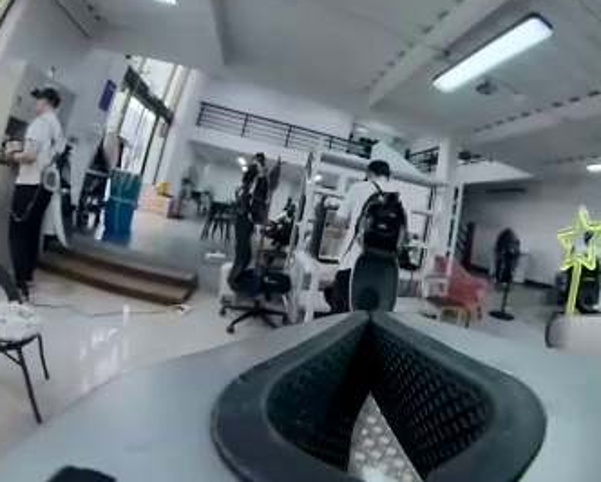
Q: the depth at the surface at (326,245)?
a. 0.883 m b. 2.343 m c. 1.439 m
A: b
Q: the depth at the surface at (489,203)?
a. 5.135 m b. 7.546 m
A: a
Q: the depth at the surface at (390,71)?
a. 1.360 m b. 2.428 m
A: b
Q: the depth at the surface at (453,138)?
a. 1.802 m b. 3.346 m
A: b
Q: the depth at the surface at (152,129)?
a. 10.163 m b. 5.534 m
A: b
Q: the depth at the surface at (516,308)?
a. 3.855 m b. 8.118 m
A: a
